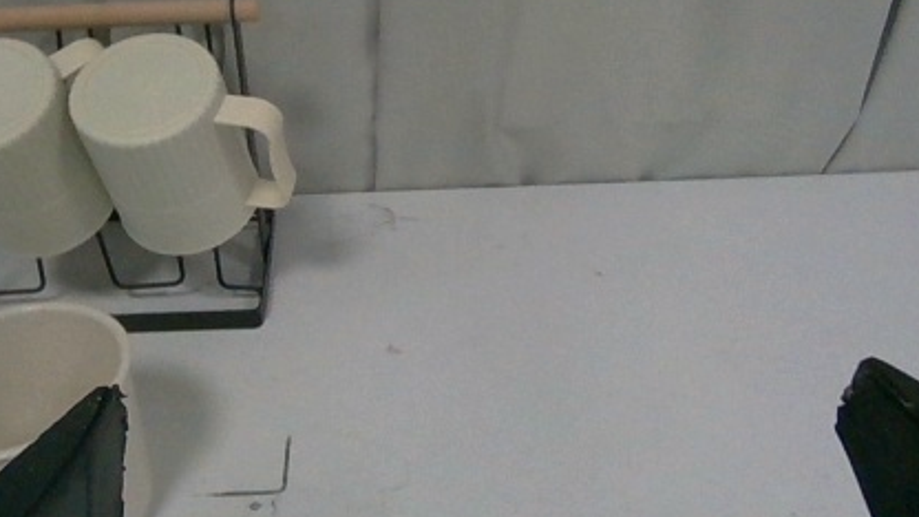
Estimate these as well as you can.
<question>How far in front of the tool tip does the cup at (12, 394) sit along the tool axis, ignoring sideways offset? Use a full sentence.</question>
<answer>The cup at (12, 394) lies ahead of the gripper tips, along the gripper axis, by 0.228 metres.</answer>
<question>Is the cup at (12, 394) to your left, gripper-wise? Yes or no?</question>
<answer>yes</answer>
